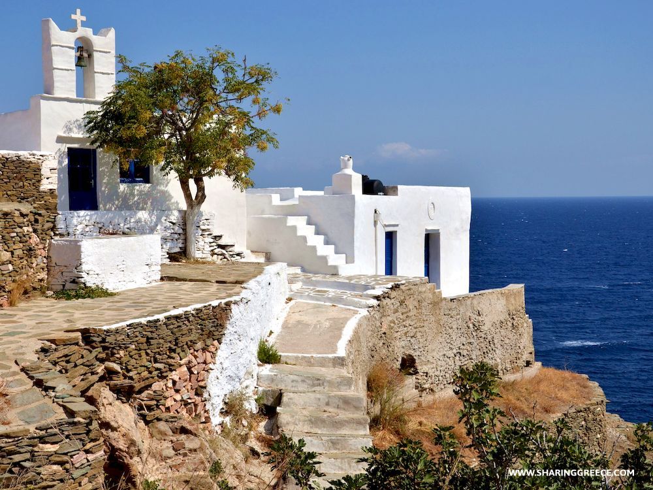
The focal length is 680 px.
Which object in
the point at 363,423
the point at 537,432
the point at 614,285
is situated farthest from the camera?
the point at 614,285

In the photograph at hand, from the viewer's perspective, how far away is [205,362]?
9531mm

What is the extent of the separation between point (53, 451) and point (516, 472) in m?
4.31

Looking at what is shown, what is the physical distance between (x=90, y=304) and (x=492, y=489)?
21.7 ft

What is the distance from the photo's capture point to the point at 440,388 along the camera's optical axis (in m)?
16.2

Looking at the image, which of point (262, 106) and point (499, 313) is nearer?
point (262, 106)

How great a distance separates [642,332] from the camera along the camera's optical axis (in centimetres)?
3844

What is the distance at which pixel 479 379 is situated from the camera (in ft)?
21.4

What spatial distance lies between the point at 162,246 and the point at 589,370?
22.9m

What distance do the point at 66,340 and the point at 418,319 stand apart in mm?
9500

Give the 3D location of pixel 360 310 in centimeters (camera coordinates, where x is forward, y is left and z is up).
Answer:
(1405, -69, -135)

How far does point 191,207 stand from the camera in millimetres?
16172

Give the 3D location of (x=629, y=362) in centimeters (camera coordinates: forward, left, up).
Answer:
(3259, -1450, -560)

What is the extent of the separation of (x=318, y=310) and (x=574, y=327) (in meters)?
29.5

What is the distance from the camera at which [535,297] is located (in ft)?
164

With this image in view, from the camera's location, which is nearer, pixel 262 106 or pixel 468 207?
pixel 262 106

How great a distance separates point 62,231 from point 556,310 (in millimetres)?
37800

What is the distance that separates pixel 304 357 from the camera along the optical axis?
1141cm

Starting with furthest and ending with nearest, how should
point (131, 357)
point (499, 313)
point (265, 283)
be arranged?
point (499, 313), point (265, 283), point (131, 357)

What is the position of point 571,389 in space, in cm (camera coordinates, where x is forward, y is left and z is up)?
(1998, -719, -424)

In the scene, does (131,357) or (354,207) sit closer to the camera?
(131,357)

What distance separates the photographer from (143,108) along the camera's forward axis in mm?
14047

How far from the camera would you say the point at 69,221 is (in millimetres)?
13516
